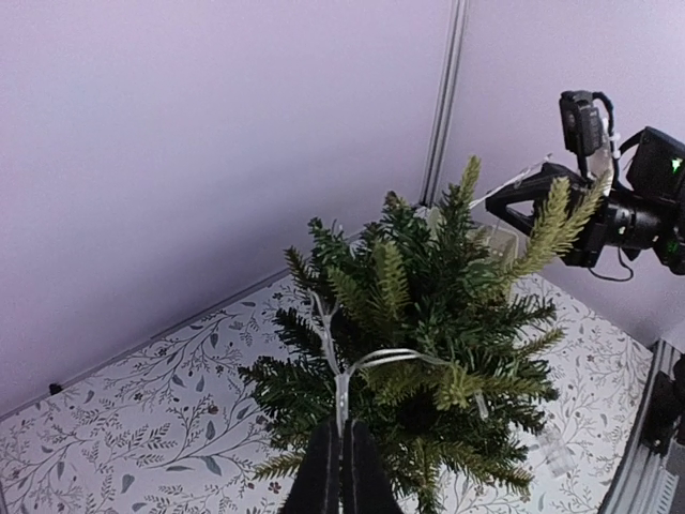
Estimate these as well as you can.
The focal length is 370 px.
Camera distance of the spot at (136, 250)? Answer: ~49.8 centimetres
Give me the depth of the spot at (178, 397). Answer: ~49.5 centimetres
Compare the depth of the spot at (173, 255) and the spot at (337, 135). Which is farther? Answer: the spot at (337, 135)
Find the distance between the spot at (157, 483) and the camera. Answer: ~38.5 centimetres
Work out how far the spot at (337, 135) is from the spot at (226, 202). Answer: ~25.0 centimetres
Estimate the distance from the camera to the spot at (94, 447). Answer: ~40.4 centimetres
